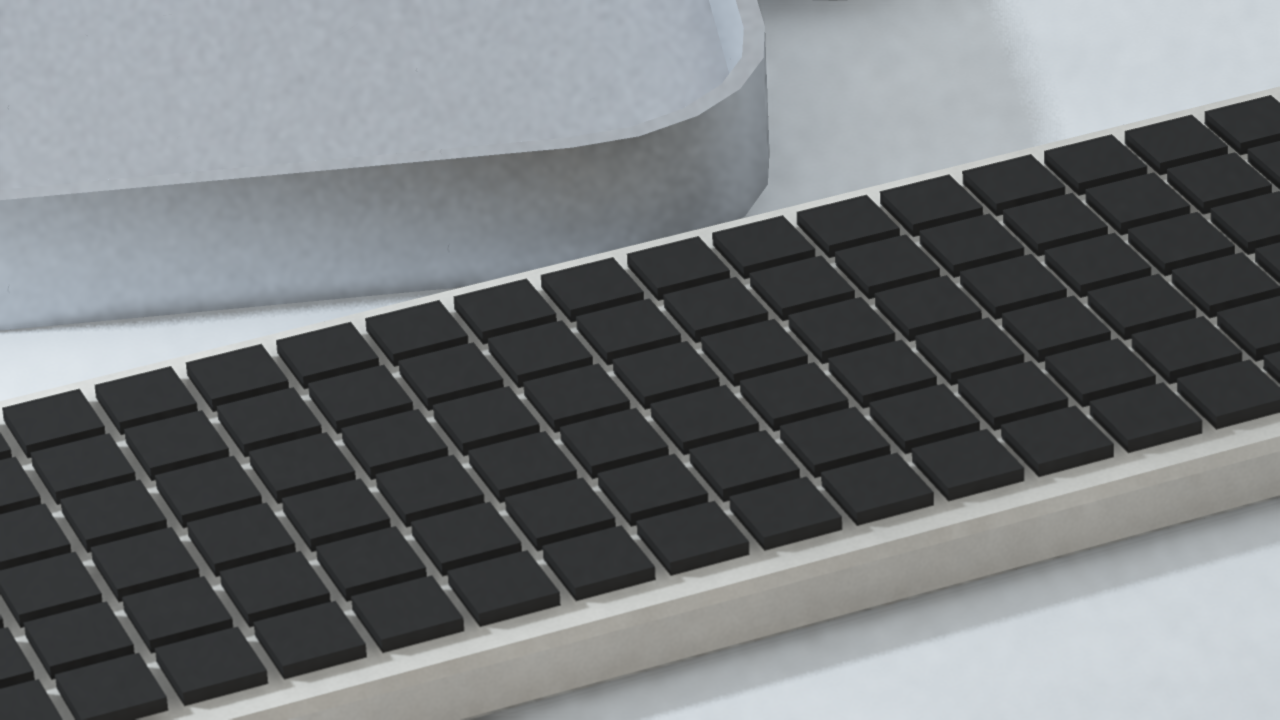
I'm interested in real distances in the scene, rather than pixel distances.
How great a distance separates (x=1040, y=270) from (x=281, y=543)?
17.4cm

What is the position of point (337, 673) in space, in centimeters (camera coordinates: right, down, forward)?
(-5.5, 5.7, 94.8)

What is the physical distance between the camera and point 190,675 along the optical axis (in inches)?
37.18

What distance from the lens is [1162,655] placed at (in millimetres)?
966

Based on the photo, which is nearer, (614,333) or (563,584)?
(563,584)

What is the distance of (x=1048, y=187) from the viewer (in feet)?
3.56

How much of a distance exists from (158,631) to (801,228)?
0.624 ft

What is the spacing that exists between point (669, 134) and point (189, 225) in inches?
3.98

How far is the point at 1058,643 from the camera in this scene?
3.187ft

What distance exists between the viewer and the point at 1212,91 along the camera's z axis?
115.6 centimetres

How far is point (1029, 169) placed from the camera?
3.588 feet

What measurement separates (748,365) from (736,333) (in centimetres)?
1.3

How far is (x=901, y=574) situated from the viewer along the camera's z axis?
98.0cm

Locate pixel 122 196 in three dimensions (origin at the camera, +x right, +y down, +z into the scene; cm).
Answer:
(-10.6, -3.4, 107.6)

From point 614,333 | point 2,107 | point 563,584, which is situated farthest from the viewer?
point 2,107

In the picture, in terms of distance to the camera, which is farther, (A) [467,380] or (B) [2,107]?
(B) [2,107]

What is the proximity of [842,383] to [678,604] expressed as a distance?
0.08 m

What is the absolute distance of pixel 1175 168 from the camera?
1.09 m

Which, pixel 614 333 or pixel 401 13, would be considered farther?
pixel 401 13

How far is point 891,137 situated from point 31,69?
0.646 feet

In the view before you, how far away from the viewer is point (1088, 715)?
951mm

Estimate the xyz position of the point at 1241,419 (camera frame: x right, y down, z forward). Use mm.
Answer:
(116, 11, 1008)

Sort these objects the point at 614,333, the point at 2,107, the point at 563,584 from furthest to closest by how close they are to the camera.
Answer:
the point at 2,107 → the point at 614,333 → the point at 563,584
